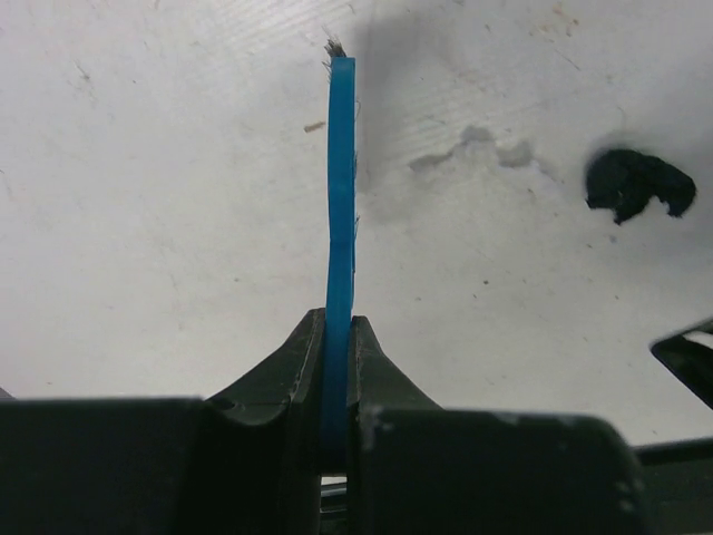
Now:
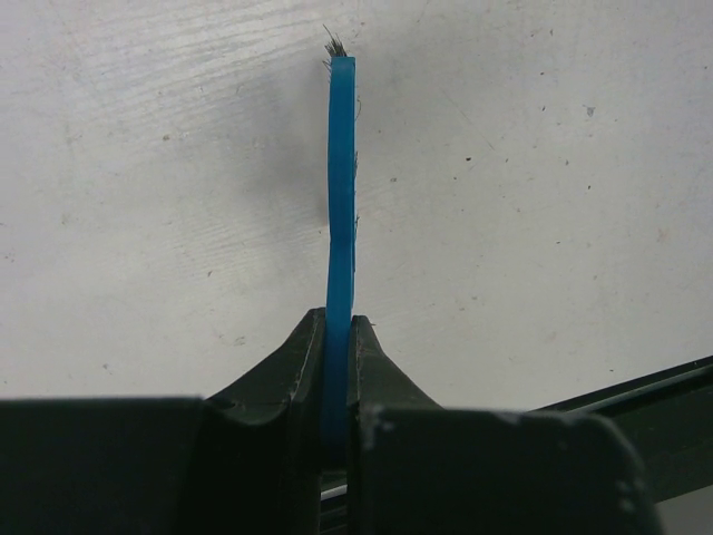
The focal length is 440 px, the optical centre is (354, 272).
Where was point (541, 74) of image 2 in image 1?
[554, 215]
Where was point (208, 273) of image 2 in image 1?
hidden
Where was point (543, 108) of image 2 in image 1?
[558, 241]
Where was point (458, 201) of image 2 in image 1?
[479, 311]
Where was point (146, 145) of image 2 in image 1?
[224, 284]
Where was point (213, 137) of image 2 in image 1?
[270, 278]
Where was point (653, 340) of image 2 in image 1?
[702, 412]
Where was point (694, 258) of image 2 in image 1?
out of view
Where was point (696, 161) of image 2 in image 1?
out of view
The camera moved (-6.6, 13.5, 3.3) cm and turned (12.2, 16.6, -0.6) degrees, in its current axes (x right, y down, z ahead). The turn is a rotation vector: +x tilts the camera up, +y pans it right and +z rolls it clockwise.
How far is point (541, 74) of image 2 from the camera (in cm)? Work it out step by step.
In image 1: (554, 215)
Lens distortion: small
Corrected for the turn = (554, 215) rotated by (-12.2, -16.6, 0.6) degrees = (414, 312)
Shift in y = 312 - 74 = 238 px
Pixels from centre = 312 - 272 = 40 px
Depth = (focal length × move down - pixels from centre × move ahead) / shift = (440 × 13.5 - 40 × 3.3) / 238 = (5940 - 132) / 238 = 5808 / 238 = 24.4 cm
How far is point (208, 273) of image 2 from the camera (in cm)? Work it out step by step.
In image 1: hidden, so can't triangulate
Estimated depth ≈ 26.3 cm
